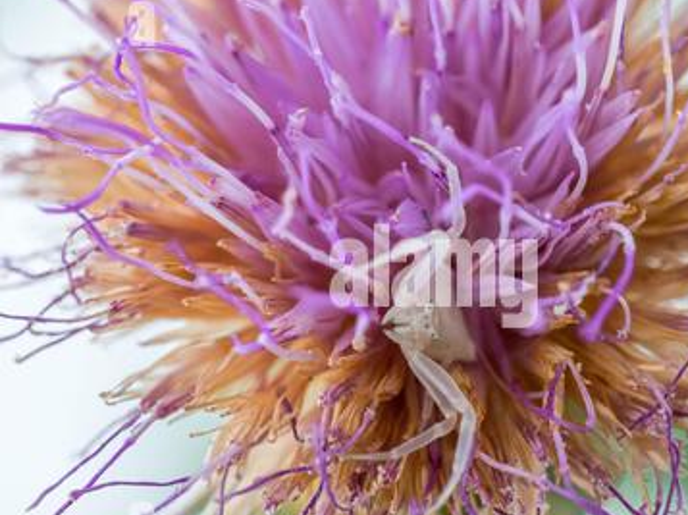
Question: how far is it the white crab spider at 432,336 to the point at 45,166
Use inches.
Answer: Straight line: 1.0 inches.

Question: Depth to the point at 45,166, please. Use inches.
Answer: It's 3.8 inches away.

Question: Could you work out the distance between the point at 532,286 and the point at 565,178? Use inches.
Answer: Straight line: 0.2 inches.

Question: Where along the depth axis is the white crab spider, counting from the camera? Use inches.
Answer: Maybe 3.4 inches.

Question: Where along the depth axis is the point at 683,43, counting from the camera? Use inches.
Answer: It's 3.7 inches away.

Question: The point at 565,178 is how far from the camera? Use inches.
Answer: 3.5 inches from the camera.

